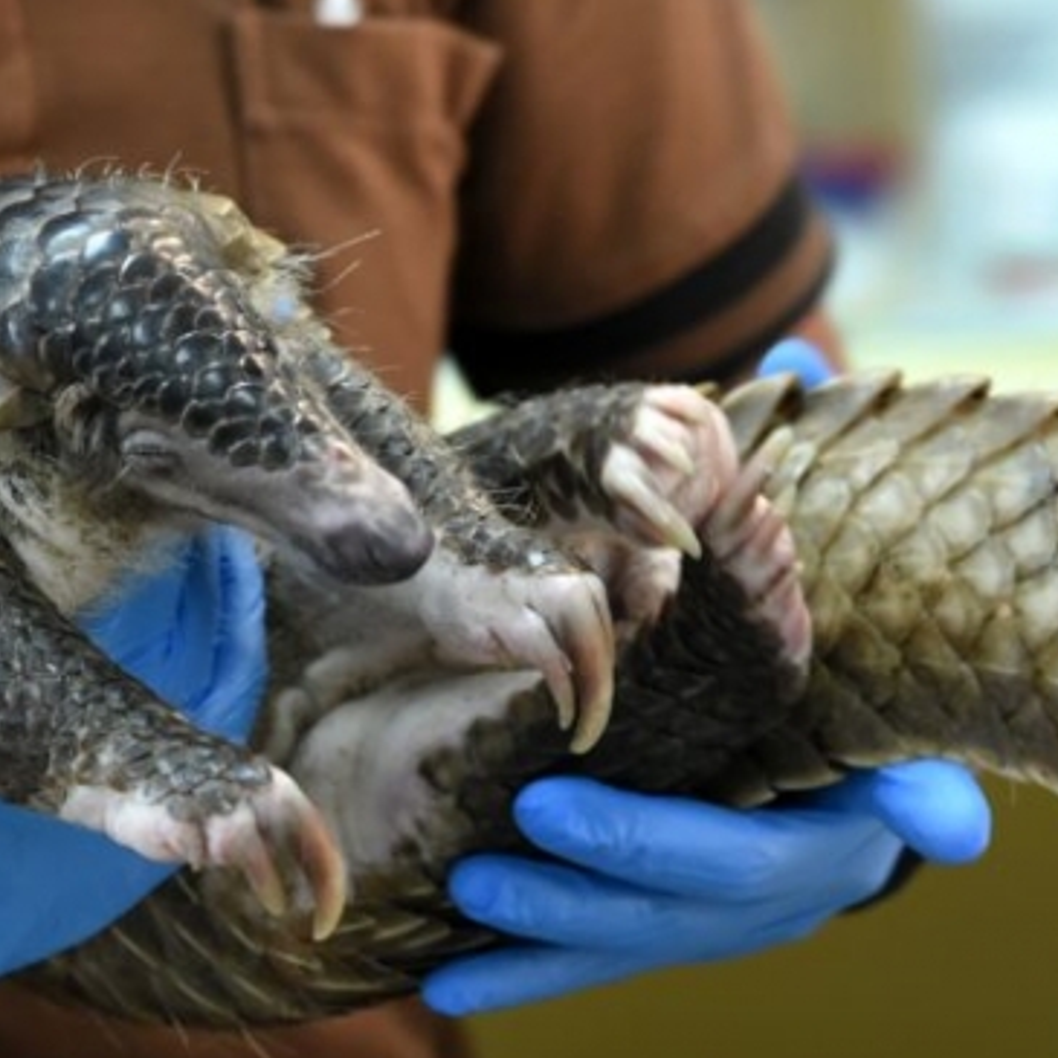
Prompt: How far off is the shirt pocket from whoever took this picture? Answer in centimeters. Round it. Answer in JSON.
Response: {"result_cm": 148}

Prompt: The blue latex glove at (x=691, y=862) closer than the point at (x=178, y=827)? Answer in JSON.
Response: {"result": false}

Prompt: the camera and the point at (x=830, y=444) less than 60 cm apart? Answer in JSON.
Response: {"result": false}

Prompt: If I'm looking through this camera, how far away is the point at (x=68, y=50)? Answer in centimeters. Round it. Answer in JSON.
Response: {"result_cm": 140}

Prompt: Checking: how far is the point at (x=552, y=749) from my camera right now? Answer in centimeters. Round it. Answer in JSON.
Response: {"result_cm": 130}

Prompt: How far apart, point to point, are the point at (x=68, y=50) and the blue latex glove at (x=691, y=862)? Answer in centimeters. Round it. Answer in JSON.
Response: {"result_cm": 32}

